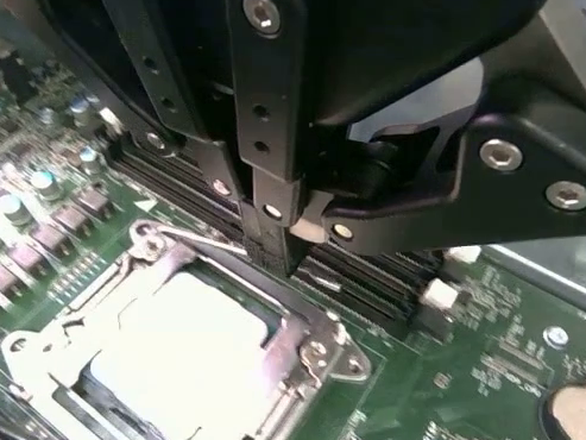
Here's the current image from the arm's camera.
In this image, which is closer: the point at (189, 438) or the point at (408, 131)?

the point at (408, 131)

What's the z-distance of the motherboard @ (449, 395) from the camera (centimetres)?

~14.7 centimeters

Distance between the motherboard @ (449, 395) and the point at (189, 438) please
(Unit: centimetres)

~8.0 centimeters

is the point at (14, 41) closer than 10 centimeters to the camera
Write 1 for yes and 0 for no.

0

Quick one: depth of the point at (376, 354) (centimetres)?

~15.4 centimeters

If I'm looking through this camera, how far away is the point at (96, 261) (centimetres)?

~17.6 centimeters

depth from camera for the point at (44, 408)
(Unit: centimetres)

~14.3 centimeters

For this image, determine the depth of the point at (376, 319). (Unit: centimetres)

~15.9 centimeters

